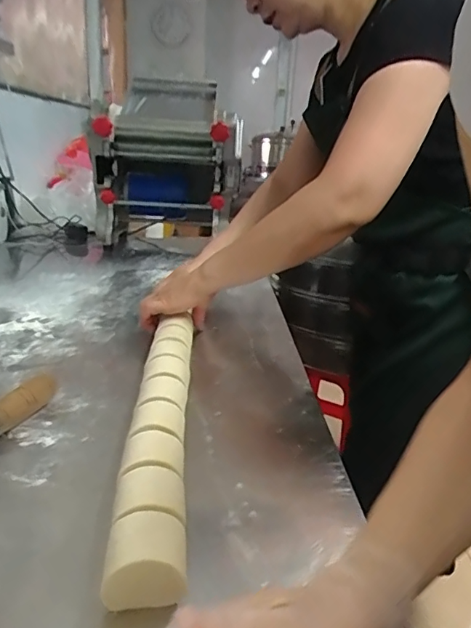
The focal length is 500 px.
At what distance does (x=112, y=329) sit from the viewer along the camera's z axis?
0.778m

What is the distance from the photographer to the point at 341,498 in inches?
17.34

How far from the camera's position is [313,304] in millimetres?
1392

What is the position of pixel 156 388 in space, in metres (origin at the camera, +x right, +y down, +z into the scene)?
(-0.083, 0.079, 0.528)

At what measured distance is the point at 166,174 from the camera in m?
1.389

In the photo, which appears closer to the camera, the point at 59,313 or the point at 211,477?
the point at 211,477

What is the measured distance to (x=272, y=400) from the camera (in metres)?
0.594

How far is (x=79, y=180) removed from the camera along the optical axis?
189.9 centimetres

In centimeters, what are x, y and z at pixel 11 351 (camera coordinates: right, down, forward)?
(-30.5, 5.1, 68.1)

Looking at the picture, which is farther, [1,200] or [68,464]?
[1,200]

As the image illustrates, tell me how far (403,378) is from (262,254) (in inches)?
13.25

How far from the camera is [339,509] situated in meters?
0.434

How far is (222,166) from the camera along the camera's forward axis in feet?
3.992

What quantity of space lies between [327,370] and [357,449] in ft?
2.123

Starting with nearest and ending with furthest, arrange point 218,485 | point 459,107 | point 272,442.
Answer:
point 459,107, point 218,485, point 272,442

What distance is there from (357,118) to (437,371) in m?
0.398

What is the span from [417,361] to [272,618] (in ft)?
2.086

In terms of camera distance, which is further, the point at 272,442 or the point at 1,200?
the point at 1,200

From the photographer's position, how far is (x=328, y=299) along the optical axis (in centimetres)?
140.3

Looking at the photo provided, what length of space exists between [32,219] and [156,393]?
103.6cm

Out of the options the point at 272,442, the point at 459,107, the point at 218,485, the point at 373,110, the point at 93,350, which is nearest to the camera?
the point at 459,107

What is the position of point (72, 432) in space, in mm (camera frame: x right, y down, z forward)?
(-166, 121, 509)

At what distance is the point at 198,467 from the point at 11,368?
30.7cm
